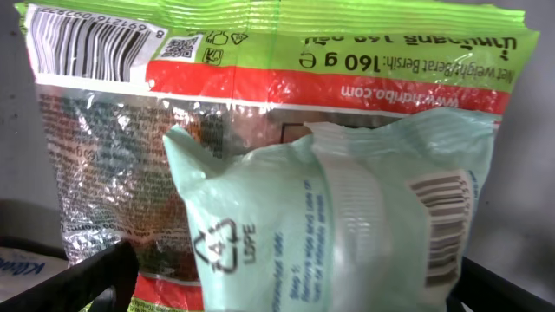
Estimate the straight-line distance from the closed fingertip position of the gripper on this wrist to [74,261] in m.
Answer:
0.071

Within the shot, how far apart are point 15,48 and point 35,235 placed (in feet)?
0.251

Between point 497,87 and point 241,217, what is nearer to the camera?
point 241,217

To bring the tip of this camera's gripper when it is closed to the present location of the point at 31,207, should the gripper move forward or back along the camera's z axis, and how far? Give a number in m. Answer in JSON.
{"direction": "forward", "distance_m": 0.023}

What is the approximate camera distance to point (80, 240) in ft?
0.309

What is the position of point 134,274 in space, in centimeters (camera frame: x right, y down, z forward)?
(-4.8, 3.9, 9.4)

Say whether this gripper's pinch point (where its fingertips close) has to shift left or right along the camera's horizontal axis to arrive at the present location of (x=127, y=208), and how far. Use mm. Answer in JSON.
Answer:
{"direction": "left", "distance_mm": 46}

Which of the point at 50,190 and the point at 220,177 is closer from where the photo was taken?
the point at 220,177

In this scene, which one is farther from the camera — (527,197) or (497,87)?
(527,197)

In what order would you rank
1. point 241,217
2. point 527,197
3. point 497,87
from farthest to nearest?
1. point 527,197
2. point 497,87
3. point 241,217

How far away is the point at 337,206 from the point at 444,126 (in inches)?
1.55

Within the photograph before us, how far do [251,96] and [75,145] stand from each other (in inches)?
2.30

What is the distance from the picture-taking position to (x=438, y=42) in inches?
3.08

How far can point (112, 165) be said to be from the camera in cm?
8.6

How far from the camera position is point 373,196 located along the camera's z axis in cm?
6.1

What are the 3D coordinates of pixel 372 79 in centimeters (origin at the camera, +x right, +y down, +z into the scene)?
(2.6, -2.1, 7.7)

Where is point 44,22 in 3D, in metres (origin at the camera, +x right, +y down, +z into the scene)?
(-0.070, -0.040, 0.083)

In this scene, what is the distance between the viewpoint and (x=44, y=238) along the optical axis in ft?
0.396

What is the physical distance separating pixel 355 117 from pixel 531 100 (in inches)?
2.63

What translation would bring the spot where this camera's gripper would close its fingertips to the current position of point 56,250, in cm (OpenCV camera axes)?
(-9.5, 0.7, 2.6)

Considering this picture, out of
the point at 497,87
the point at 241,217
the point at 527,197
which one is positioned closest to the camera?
the point at 241,217

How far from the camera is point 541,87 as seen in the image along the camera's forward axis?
93 mm

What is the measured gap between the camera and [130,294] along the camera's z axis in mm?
91

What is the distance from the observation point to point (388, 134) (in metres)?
0.075

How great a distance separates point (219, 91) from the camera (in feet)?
0.257
